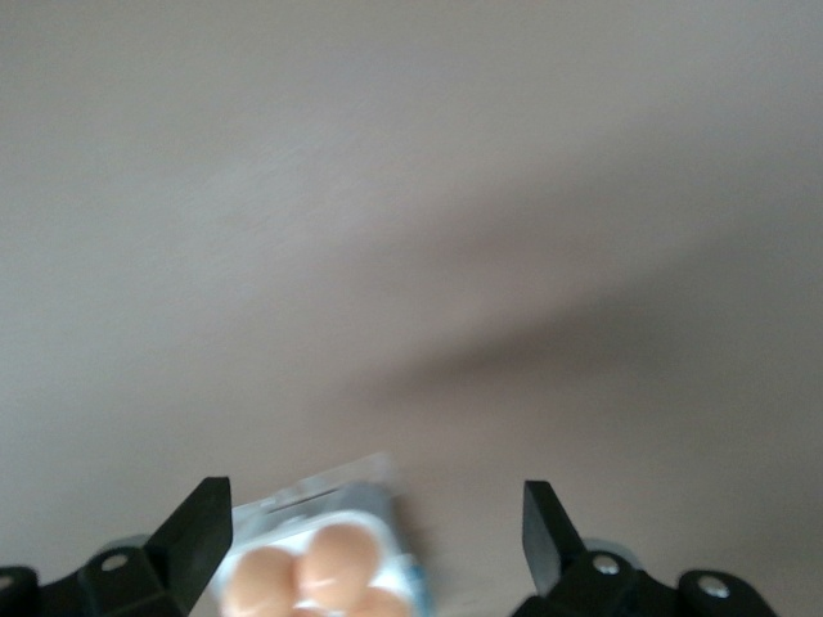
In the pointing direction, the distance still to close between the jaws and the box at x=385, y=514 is 4.4 inches.
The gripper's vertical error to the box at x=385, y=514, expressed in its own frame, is 2.8 inches down.
